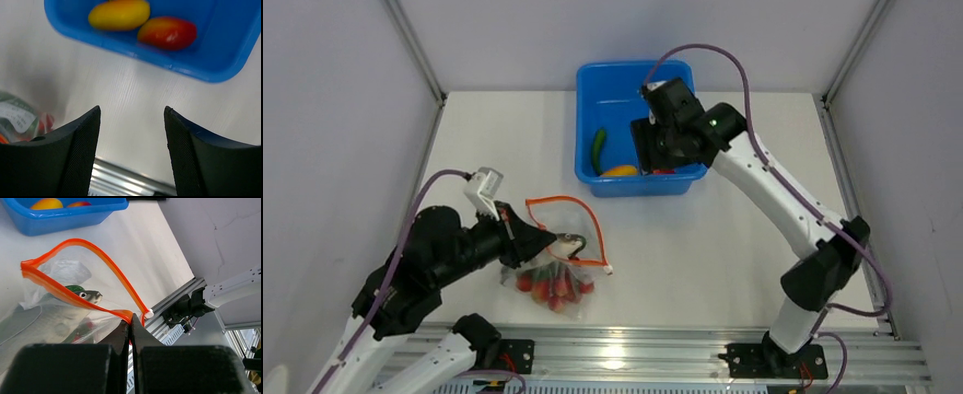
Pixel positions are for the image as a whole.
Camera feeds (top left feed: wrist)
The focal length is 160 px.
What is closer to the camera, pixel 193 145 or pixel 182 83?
pixel 193 145

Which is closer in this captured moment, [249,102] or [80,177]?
[80,177]

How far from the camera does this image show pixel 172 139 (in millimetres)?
114

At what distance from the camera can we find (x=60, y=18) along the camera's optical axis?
0.778ft

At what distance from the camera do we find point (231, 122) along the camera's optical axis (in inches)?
15.37

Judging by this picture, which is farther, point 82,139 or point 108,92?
point 108,92

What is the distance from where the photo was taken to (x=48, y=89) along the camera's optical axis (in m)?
0.416

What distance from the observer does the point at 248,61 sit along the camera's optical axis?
0.354 meters

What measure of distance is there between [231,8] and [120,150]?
0.405m

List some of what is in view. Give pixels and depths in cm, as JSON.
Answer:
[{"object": "red-orange fruit", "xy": [168, 32], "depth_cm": 29.5}, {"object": "yellow-orange fruit", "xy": [119, 14], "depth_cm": 29.1}]

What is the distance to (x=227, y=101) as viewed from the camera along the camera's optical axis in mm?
379

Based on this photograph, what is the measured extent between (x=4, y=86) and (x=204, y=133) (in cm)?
51.6

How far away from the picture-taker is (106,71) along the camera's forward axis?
1.289ft

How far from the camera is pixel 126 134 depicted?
0.424m

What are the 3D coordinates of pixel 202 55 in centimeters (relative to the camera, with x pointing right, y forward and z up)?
(14.3, 31.5, 7.7)

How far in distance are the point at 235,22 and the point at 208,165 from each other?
28.5 cm

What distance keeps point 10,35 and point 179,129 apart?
47.1cm

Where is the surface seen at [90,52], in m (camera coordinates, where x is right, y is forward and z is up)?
(-0.100, 0.387, 0.102)
